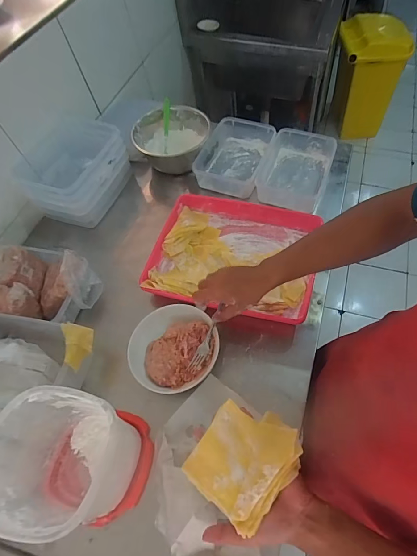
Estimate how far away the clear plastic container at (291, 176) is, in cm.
88.1
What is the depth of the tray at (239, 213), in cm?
74.8
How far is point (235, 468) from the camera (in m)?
0.418
